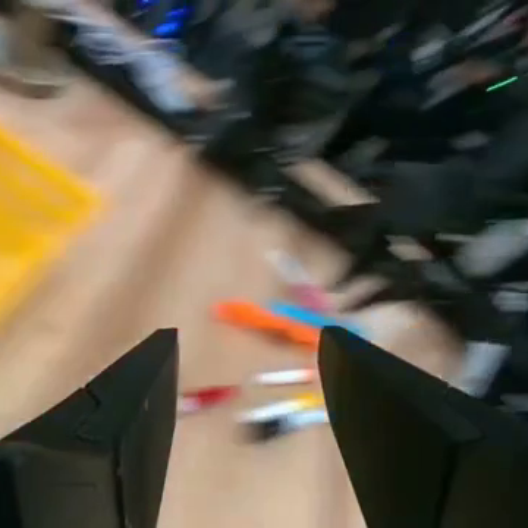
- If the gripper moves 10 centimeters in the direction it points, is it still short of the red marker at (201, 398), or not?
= yes
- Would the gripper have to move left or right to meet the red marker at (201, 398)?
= left
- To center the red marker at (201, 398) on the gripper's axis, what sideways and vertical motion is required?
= left: 1.7 centimeters and down: 15.9 centimeters
